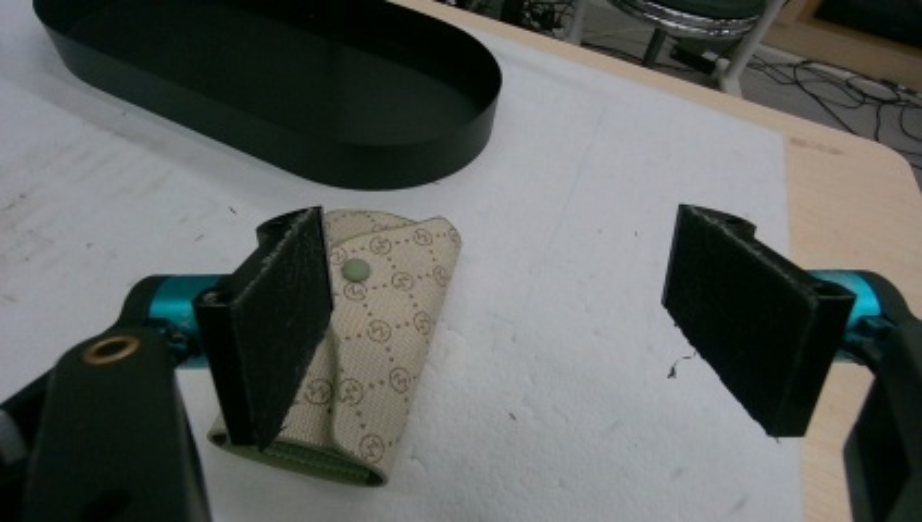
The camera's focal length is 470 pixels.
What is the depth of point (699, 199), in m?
0.282
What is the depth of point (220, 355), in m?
0.072
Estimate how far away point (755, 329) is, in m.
0.084
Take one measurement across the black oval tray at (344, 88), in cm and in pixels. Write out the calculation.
True span ≈ 22.4 cm
Edge pixels: (114, 94), (496, 94)
Span in pixels = 496 − 114 = 382 px
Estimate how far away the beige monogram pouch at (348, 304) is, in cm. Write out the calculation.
True span ≈ 10.2 cm
Edge pixels: (294, 467), (379, 214)
Span in pixels = √((379 − 294)² + (467 − 214)²) = 267 px
Depth = focal length × true span ÷ span in pixels = 470 × 10.2 ÷ 267 = 18.0 cm
